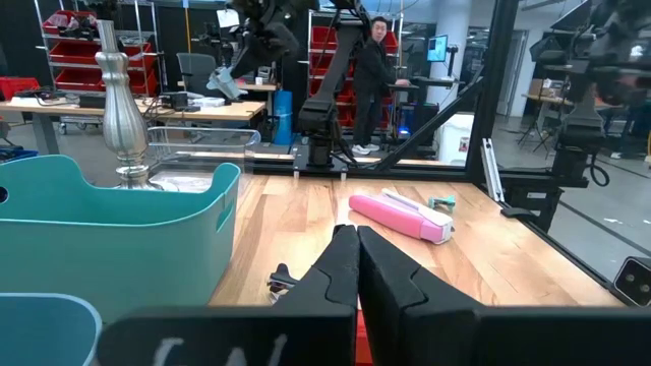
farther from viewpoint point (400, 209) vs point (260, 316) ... point (400, 209)
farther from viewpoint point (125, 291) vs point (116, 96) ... point (116, 96)
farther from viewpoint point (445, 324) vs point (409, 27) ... point (409, 27)
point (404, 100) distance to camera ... 4012 millimeters
